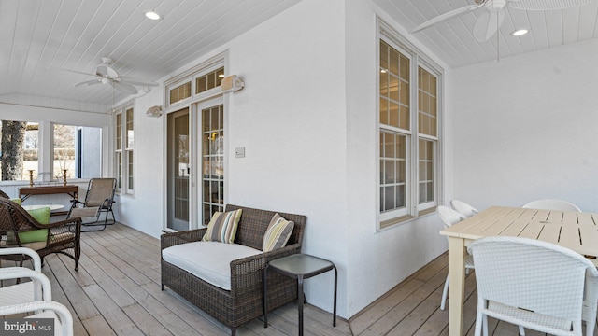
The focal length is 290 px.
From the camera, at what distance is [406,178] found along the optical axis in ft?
11.5

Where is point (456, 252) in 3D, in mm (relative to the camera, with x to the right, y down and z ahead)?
(1046, 562, 1959)

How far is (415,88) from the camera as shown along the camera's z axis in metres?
3.50

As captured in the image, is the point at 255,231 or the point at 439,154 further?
the point at 439,154

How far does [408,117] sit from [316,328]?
251 cm

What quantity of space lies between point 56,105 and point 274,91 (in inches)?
234

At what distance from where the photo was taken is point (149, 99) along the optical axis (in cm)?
526

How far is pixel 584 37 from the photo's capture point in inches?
140

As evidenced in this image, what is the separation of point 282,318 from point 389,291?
3.79 feet

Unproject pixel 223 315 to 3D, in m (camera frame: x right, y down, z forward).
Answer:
(-0.55, 1.08, 2.15)

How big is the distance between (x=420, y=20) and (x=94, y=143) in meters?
7.38

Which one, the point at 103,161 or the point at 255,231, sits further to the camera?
the point at 103,161

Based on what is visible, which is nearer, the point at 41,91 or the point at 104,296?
the point at 104,296

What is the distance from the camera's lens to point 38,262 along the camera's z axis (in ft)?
5.95

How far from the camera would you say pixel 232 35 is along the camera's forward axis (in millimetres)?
3393

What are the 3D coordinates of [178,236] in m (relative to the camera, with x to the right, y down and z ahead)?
(-1.23, 0.70, 3.01)

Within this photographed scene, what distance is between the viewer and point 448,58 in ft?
13.7

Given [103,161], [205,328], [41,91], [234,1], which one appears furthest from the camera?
[103,161]

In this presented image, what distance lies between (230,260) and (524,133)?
165 inches

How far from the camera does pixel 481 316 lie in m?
1.68

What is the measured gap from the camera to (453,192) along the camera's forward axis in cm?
462

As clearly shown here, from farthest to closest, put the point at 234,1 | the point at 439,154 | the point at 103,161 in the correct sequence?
the point at 103,161, the point at 439,154, the point at 234,1

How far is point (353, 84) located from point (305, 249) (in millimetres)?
1544
